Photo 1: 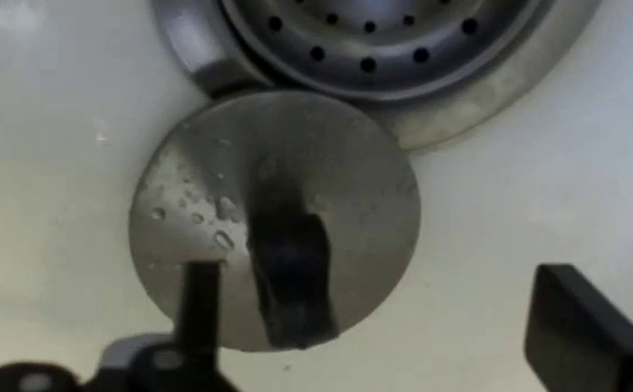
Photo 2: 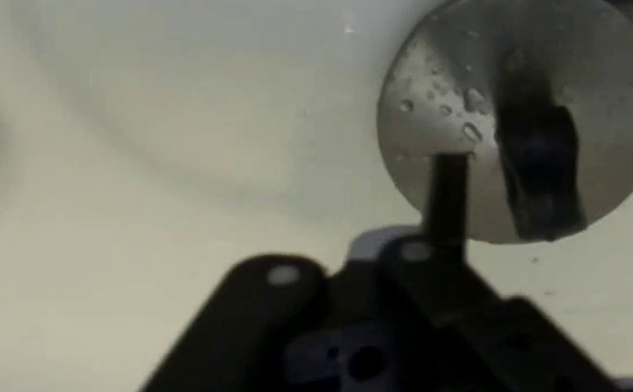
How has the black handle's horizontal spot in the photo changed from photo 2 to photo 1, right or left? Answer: left
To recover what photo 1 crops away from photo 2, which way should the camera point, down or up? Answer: down
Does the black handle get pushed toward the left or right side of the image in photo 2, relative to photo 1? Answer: right
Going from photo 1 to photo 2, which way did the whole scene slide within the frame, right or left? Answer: right
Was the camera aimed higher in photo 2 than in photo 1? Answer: no
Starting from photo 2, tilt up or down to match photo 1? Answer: up
